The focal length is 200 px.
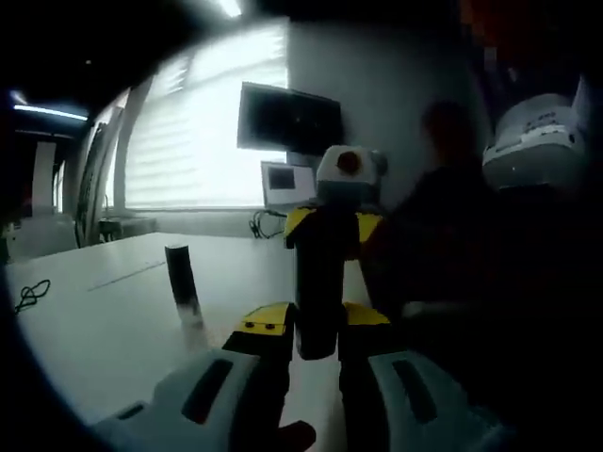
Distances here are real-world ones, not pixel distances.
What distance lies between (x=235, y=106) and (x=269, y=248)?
3.733 ft

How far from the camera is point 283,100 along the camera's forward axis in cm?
90.0

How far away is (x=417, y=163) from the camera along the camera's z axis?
42.46 inches

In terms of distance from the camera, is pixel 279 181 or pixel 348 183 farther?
pixel 279 181

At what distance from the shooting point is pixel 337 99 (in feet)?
3.686

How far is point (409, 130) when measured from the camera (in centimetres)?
106.5

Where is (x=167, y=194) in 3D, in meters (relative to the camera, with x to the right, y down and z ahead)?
(-1.199, -0.195, 1.371)

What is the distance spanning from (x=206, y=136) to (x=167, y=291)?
133.8 cm

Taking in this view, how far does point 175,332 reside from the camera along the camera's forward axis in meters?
0.198

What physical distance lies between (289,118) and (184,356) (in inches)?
40.65

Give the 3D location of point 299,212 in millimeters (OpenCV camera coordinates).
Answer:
(-8, -4, 155)

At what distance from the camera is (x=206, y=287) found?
36.3cm

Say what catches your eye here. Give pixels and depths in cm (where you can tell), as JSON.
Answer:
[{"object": "black cable", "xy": [28, 294]}, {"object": "monitor", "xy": [287, 118], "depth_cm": 93.0}, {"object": "white table", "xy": [104, 330]}, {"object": "dark cosmetic bottle", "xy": [320, 282], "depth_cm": 10.5}]

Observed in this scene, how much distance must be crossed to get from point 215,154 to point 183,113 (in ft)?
1.969

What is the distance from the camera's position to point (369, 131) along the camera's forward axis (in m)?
1.114

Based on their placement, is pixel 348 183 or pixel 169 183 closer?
pixel 348 183

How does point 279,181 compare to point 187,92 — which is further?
point 187,92

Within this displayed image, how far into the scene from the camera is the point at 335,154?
219 mm
